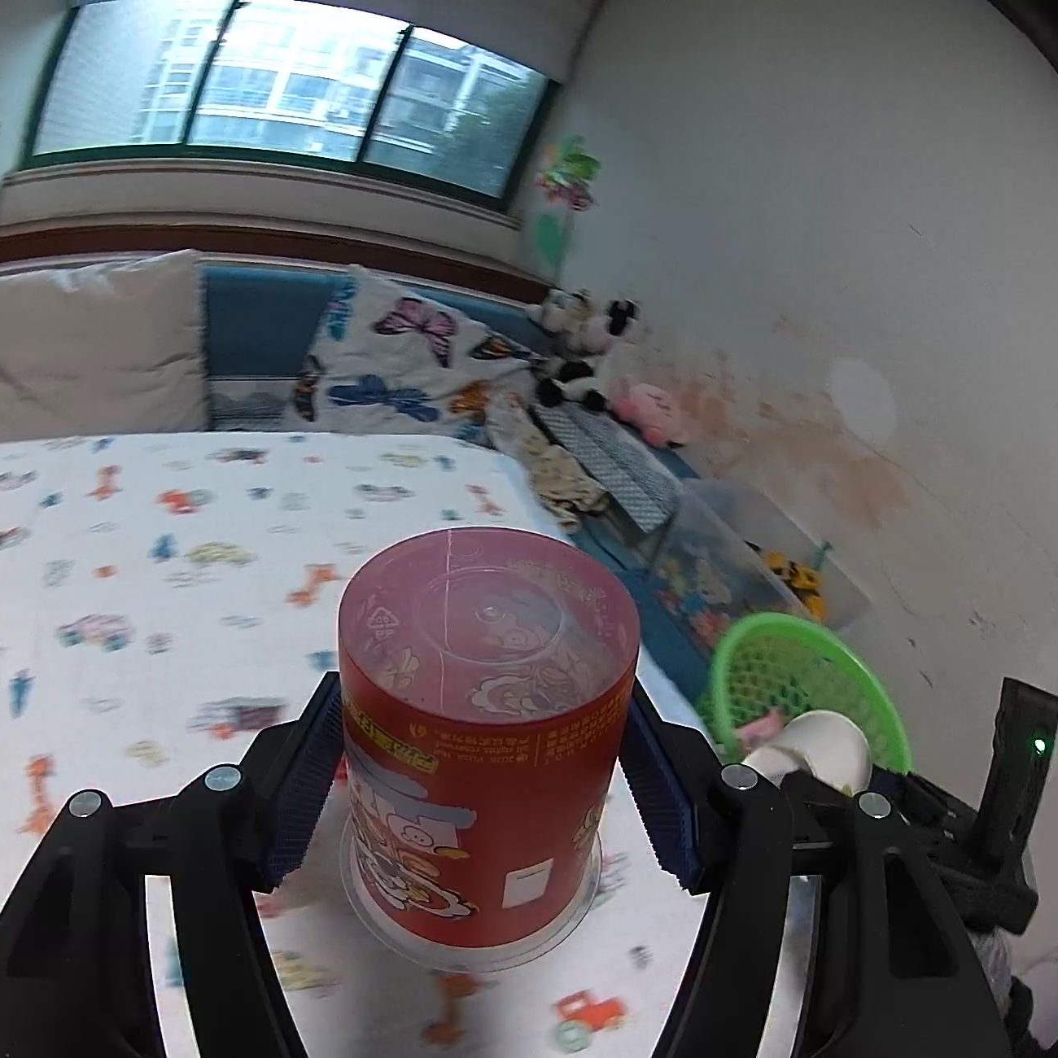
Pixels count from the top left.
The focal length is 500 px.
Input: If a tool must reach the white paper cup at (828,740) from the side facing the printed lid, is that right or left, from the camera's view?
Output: left
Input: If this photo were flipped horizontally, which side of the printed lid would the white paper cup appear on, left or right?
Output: left
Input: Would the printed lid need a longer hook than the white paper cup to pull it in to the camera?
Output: no
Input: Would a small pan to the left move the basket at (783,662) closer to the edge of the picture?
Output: yes
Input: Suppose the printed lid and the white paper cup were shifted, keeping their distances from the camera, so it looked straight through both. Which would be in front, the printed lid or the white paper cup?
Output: the printed lid
